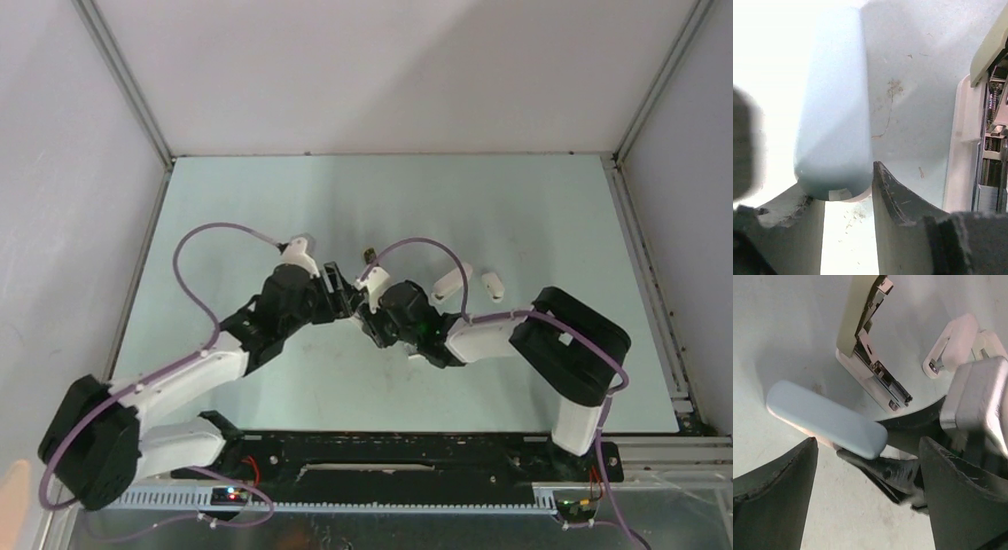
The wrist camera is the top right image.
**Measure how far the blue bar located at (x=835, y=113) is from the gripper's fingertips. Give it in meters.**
0.062 meters

